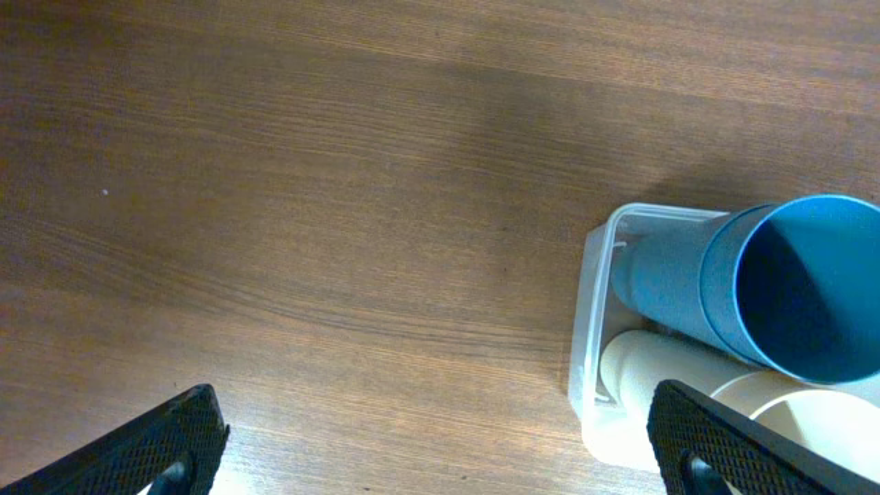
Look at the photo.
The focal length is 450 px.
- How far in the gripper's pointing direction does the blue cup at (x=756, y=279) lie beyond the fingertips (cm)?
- 18.8 cm
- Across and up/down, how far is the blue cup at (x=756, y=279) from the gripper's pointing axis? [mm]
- right by 213 mm, down by 78 mm
